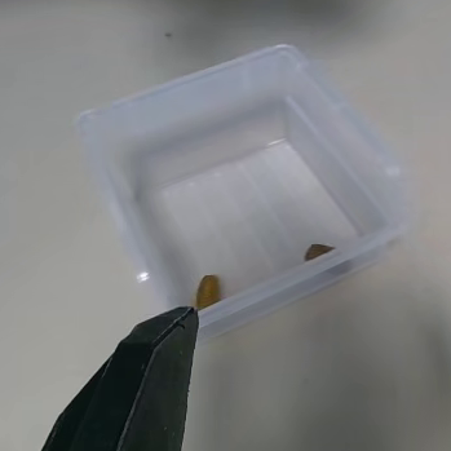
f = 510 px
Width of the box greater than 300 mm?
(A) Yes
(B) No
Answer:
(B) No
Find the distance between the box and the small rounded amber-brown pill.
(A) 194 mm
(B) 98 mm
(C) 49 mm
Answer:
(C) 49 mm
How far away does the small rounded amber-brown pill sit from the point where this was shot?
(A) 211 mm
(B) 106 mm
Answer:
(A) 211 mm
